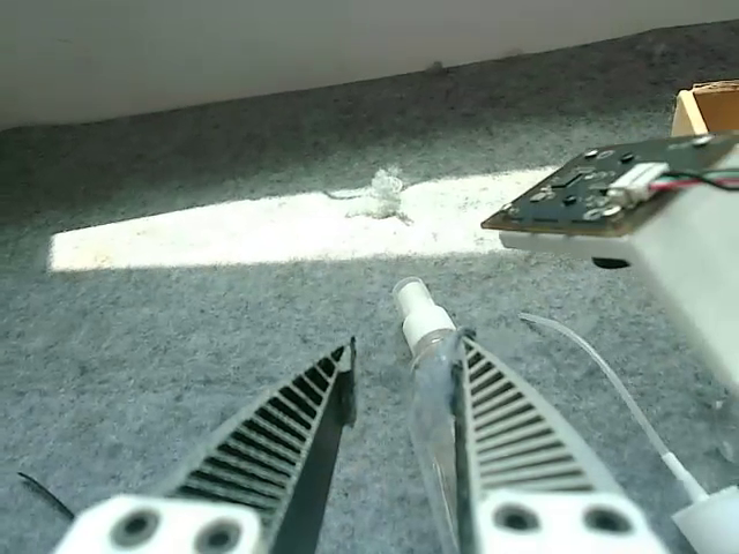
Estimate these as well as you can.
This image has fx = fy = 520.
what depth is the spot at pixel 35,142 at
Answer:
498 mm
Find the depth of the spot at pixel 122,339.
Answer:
300 mm
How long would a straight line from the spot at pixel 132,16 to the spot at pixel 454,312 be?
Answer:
371 mm
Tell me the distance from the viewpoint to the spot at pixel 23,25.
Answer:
441 mm
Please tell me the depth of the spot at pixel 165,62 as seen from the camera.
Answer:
456 mm
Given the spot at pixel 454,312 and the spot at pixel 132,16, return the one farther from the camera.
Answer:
The spot at pixel 132,16
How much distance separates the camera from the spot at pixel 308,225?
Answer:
333 mm
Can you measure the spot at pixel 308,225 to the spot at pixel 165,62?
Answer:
240 mm
